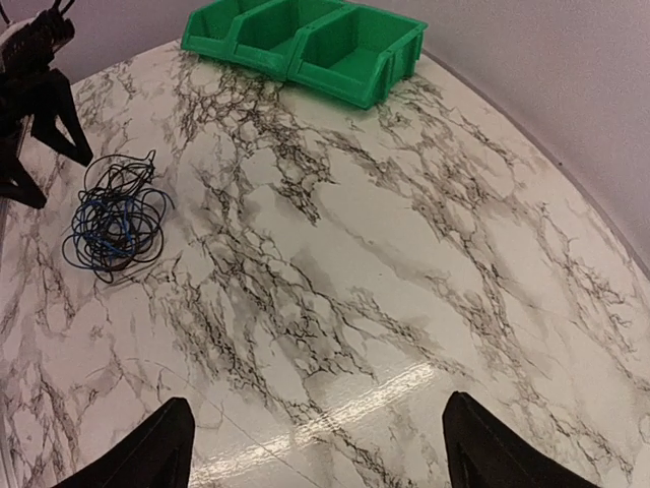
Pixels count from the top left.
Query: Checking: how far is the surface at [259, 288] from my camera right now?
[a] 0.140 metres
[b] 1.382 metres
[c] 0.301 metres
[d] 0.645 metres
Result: [c] 0.301 metres
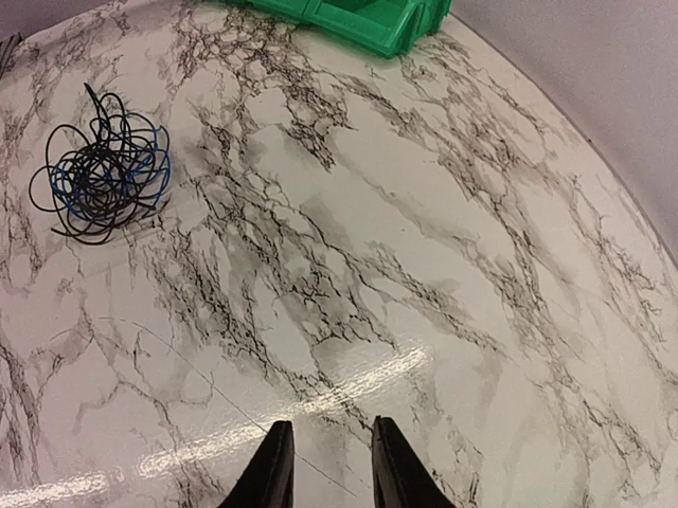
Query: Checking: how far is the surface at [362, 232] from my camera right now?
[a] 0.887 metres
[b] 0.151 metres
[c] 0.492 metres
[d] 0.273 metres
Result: [d] 0.273 metres
